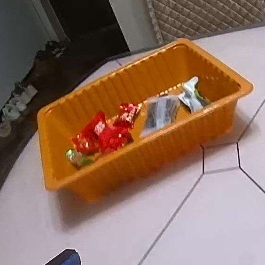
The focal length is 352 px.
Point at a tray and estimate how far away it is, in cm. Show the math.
Position in the image: (139, 171)
Opposite edges: (42, 169), (234, 71)
Size in the image = sqrt((234 - 42)^2 + (169 - 71)^2) = 216 px
Real size: about 27.4 cm
Depth = focal length * real size / size in the image = 352 * 27.4 / 216 = 44.7 cm
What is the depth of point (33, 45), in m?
2.786
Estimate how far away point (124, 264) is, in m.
0.367
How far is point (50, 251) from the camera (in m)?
0.409
